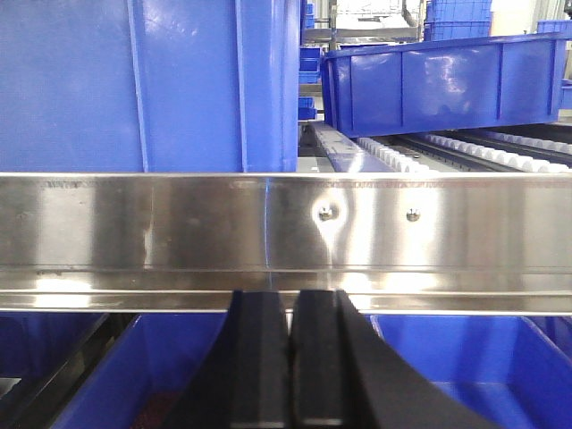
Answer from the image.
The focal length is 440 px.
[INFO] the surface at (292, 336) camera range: 0.094 m.
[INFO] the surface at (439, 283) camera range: 0.301 m.
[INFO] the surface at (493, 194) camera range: 0.280 m.
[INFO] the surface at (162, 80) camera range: 0.283 m.
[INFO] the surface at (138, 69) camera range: 0.278 m.
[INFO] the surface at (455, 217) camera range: 0.285 m.
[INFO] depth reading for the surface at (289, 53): 0.293 m.
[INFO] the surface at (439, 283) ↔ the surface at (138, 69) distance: 0.242 m.
